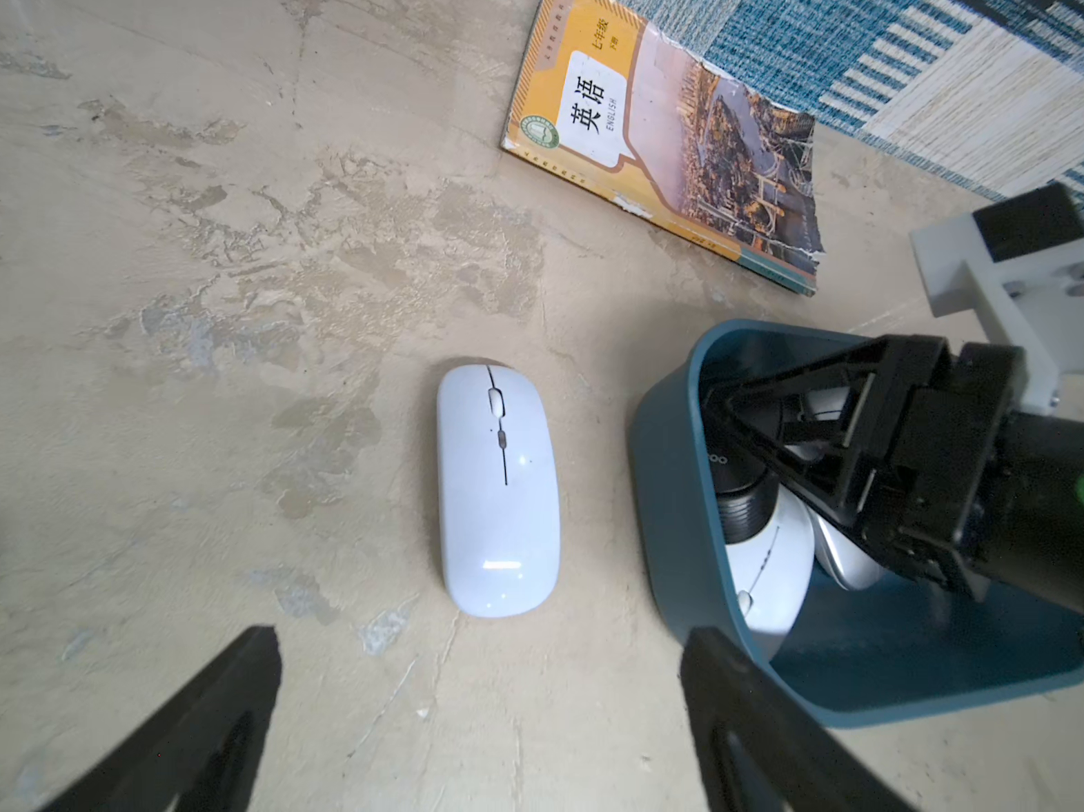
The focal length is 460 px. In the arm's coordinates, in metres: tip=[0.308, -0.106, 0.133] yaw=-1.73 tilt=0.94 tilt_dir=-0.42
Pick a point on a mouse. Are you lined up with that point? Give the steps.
Mouse: pixel (497, 454)
Where the gripper would land if lowered straight down: (397, 630)
Gap right in the picture ≈ 0.035 m
Gap up in the picture ≈ 0.066 m
Picture right, in the arm's axes = (cos(yaw), sin(yaw)) = (cos(-1.73), sin(-1.73)) = (-0.159, -0.987)
Picture up, in the arm's axes = (-sin(yaw), cos(yaw)) = (0.987, -0.159)
Move = gap right × picture right + gap up × picture up = 0.035 × (-0.159, -0.987) + 0.066 × (0.987, -0.159) = (0.060, -0.045) m
New position = tip + move = (0.308, -0.106) + (0.060, -0.045) = (0.368, -0.151) m
Length of the move = √(0.060² + (-0.045)²) = 0.075 m
Lined up (within 0.02 m)? 0.075 ≥ 0.02, so no
